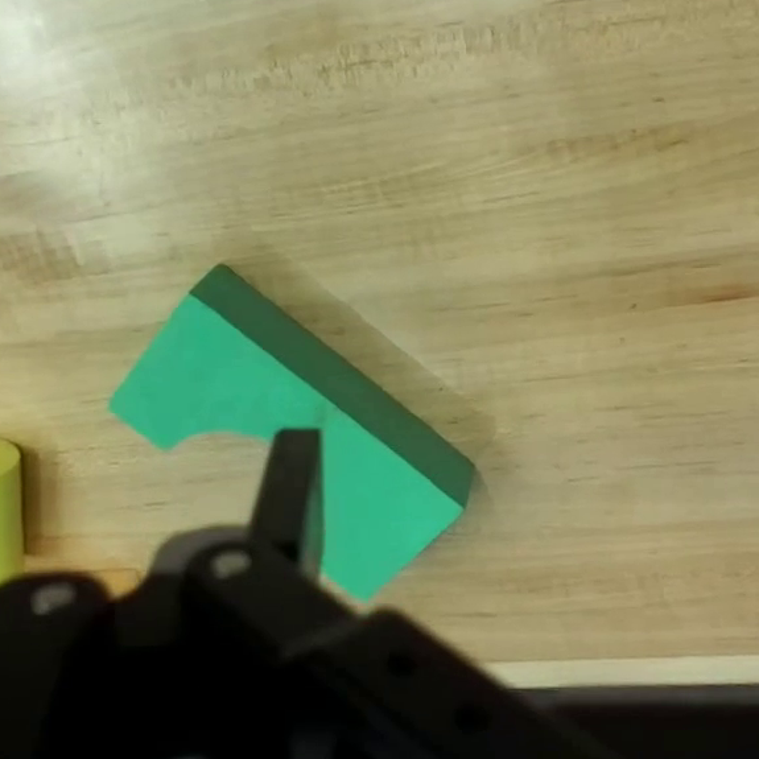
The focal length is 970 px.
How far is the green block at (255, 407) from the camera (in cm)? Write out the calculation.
Real span ≈ 15.0 cm
Edges: (159, 331), (428, 544)
Apparent span = √((428 - 159)² + (544 - 331)²) = 343 px
Depth = focal length · real span / apparent span = 970 · 15.0 / 343 = 42.4 cm
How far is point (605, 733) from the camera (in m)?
0.089
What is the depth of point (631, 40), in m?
0.364
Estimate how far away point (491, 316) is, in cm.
42.4
